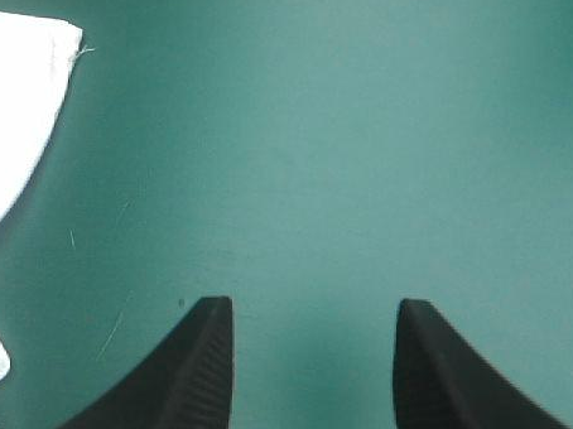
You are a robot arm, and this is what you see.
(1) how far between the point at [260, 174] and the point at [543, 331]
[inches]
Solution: 7.1
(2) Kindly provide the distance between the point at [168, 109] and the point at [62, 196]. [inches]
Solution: 3.2
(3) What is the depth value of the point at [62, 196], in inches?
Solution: 14.6
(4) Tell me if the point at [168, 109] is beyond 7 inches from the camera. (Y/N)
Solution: Y.
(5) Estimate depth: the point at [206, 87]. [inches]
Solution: 15.0
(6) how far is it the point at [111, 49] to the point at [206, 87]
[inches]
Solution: 2.6
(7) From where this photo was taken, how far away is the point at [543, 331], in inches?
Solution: 13.4
